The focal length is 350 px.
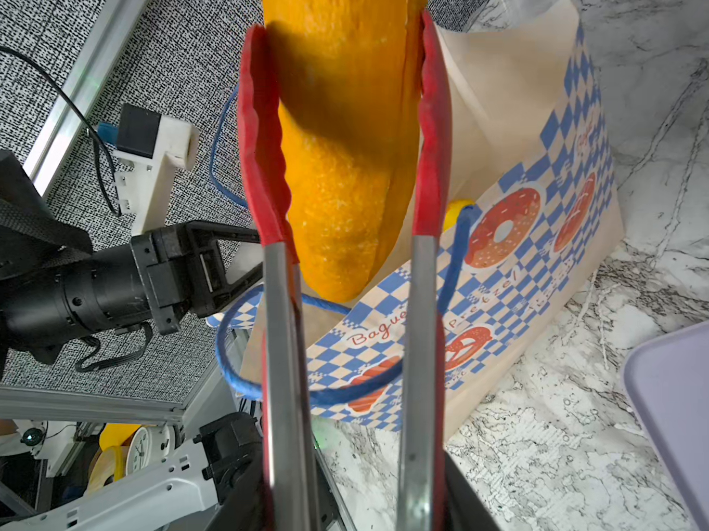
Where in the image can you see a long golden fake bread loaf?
(340,159)

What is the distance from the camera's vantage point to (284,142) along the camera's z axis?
12.2 cm

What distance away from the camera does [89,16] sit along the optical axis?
412 mm

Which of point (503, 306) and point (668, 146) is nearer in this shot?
point (503, 306)

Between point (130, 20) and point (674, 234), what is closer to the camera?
point (674, 234)

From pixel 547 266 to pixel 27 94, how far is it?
1.918 ft

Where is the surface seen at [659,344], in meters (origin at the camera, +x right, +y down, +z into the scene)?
(0.266, 0.065, 0.303)

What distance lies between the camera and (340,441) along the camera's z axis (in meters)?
0.487

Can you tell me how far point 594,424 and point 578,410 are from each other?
0.015 m

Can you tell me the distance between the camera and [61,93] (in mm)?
387

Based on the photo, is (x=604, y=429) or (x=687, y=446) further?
(x=604, y=429)

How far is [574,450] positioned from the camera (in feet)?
1.049

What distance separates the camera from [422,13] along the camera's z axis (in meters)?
0.102

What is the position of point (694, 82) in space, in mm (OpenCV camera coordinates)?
(346, -175, 357)

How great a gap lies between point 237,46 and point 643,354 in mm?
594

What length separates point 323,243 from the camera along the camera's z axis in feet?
0.460

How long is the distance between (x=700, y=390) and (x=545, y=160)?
0.259 meters

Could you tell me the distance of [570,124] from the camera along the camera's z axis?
0.571 feet
